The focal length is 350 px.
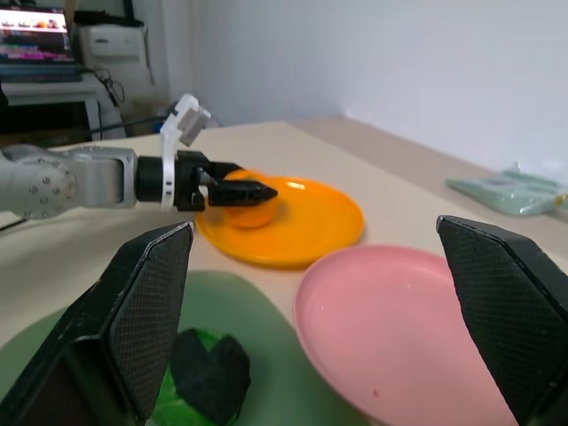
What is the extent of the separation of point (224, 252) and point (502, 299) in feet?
1.056

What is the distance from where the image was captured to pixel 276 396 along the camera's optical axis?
0.236 m

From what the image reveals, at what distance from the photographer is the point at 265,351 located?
10.55 inches

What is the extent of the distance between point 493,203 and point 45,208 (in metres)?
0.561

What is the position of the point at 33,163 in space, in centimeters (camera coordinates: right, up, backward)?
(-21.6, 4.3, -30.4)

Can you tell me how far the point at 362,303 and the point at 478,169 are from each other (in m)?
0.440

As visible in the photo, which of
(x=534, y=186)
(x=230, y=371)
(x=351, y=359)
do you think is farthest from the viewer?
(x=534, y=186)

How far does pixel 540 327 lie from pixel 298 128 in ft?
2.565

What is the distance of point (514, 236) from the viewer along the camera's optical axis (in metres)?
0.076

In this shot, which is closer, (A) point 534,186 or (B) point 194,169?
(B) point 194,169

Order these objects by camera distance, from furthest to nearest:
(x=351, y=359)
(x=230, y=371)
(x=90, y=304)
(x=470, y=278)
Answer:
(x=351, y=359)
(x=230, y=371)
(x=470, y=278)
(x=90, y=304)

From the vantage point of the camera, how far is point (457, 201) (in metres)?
0.515

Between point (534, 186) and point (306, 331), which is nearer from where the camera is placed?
point (306, 331)

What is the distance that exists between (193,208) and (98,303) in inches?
13.05

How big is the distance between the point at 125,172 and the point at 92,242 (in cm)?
9.3

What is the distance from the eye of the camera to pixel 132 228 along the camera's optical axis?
0.405m

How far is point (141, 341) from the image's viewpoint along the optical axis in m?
0.066

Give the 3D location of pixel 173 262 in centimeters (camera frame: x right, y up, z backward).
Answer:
(-2.6, -1.2, -8.5)

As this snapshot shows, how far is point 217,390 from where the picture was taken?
196 mm

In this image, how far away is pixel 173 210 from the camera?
44.3 cm

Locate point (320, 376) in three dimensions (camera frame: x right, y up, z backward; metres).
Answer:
(0.030, -0.118, -0.251)

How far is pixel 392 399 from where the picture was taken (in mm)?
232

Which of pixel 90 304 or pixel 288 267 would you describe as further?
pixel 288 267
